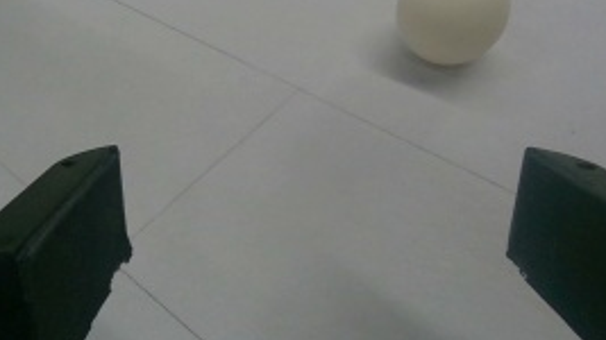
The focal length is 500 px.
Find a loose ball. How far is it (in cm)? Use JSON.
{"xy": [452, 7], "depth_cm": 16.7}
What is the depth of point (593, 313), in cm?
7.7
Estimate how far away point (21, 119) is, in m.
0.19
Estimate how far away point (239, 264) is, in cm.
14.1
